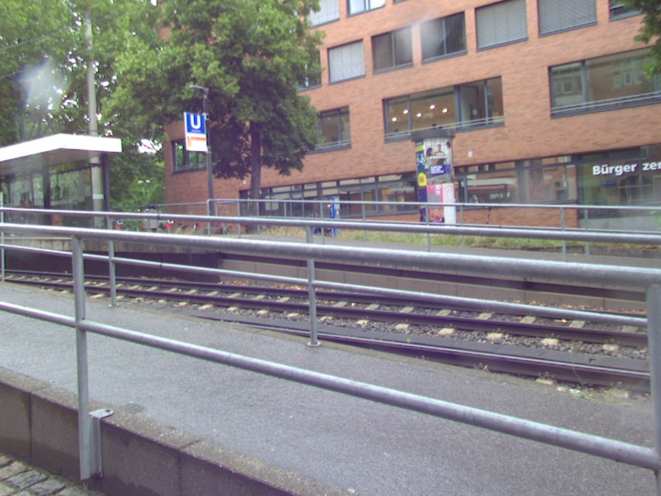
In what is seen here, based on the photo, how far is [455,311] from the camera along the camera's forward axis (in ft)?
33.3

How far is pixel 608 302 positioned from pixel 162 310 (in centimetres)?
727

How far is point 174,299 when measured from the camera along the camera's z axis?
11744 millimetres

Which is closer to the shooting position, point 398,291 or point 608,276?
point 608,276

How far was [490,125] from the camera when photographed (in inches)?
1120

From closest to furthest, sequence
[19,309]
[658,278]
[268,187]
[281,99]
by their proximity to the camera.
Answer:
1. [19,309]
2. [658,278]
3. [281,99]
4. [268,187]

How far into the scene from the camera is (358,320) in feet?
30.9

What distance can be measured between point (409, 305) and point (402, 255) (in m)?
1.49

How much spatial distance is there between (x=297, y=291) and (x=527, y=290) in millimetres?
4114

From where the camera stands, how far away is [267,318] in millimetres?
9602

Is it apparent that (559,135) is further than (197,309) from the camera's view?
Yes

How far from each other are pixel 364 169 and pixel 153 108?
1308 centimetres

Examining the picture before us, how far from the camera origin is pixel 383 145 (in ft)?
102

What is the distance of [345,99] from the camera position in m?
32.1

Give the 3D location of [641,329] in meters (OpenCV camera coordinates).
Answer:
(4.10, 1.04, 8.60)

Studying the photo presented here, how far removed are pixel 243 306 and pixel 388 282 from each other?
9.75 feet

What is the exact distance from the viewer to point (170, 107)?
22.5 meters

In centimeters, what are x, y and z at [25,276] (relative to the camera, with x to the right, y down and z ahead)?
(-905, 82, 1733)

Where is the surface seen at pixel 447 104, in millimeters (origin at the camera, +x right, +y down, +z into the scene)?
(6169, -7450, 32906)

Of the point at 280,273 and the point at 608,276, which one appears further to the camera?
the point at 280,273

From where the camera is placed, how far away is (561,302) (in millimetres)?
10336

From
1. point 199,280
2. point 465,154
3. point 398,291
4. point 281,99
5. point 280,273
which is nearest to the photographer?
point 398,291

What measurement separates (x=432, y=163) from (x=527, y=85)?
7.66m
